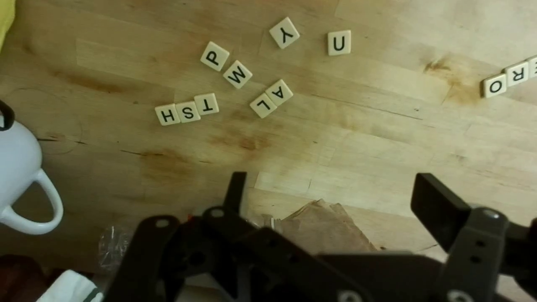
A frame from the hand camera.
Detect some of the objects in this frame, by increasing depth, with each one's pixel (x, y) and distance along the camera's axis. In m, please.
1. white mug: [21, 157], 0.264 m
2. clear plastic wrapper: [114, 241], 0.323 m
3. brown paper bag: [319, 227], 0.370 m

